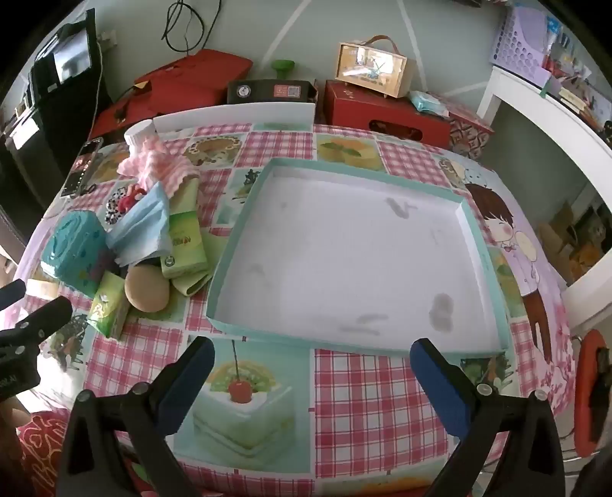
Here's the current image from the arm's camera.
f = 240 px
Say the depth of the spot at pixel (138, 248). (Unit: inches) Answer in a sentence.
In this image, the depth of the spot at pixel (138, 248) is roughly 7.2 in.

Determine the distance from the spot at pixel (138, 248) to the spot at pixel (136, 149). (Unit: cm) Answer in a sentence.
The spot at pixel (138, 248) and the spot at pixel (136, 149) sit about 19.1 cm from each other.

